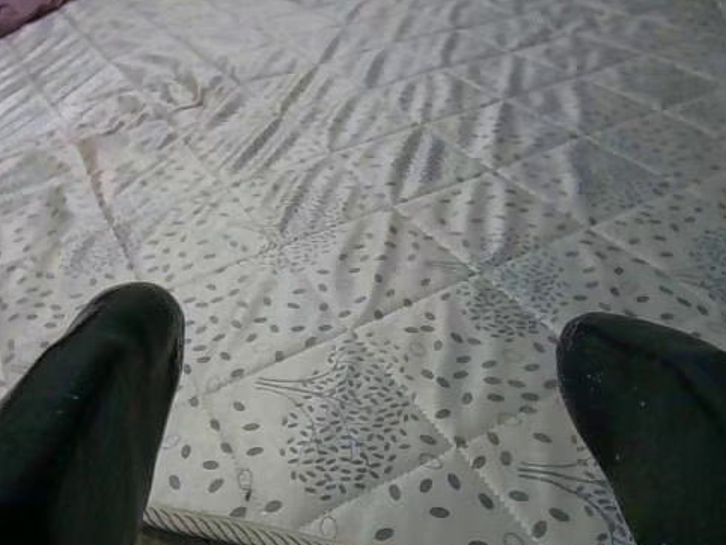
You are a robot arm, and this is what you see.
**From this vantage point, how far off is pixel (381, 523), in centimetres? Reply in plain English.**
From the viewpoint of this photo, pixel (381, 523) is 28.4 cm away.

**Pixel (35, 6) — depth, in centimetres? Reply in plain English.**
Pixel (35, 6) appears at a camera distance of 94.8 cm.

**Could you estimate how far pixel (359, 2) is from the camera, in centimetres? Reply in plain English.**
Pixel (359, 2) appears at a camera distance of 87.8 cm.

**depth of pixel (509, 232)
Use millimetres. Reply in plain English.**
Pixel (509, 232) has a depth from the camera of 446 mm.

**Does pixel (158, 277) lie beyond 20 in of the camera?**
No

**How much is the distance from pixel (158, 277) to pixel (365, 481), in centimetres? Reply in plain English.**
Pixel (365, 481) lies at a distance from pixel (158, 277) of about 22.1 cm.

